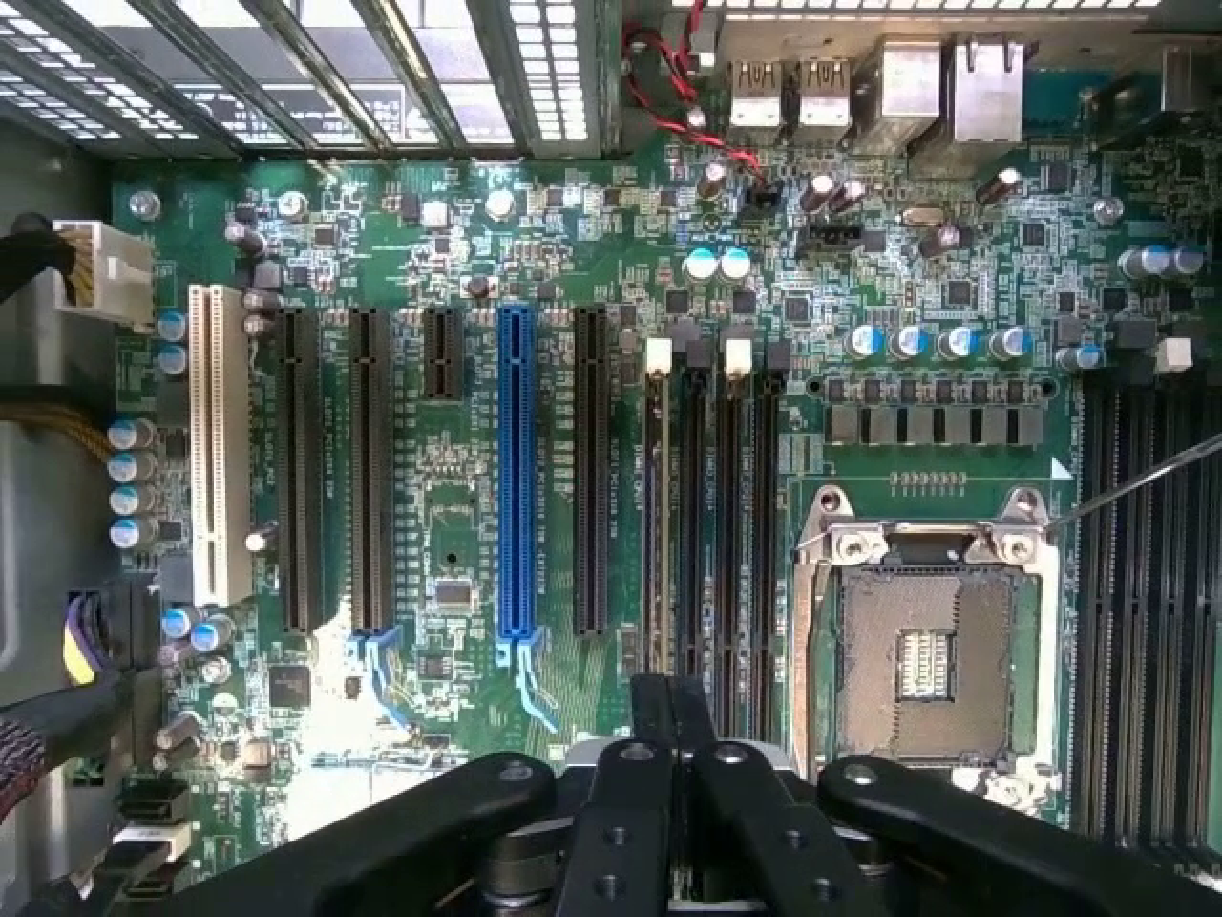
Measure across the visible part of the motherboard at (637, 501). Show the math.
Real span ≈ 26.8 cm
Edge pixels: (124, 522), (1080, 483)
Apparent span = sqrt((1080 - 124)^2 + (522 - 483)^2) = 957 px
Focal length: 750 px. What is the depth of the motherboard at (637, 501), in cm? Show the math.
Depth = focal length * real span / apparent span = 750 * 26.8 / 957 = 21.0 cm
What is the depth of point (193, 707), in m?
0.217
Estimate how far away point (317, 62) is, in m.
0.158
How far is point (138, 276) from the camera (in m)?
0.202
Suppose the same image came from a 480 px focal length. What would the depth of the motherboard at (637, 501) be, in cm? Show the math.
Depth = focal length * real span / apparent span = 480 * 26.8 / 957 = 13.4 cm
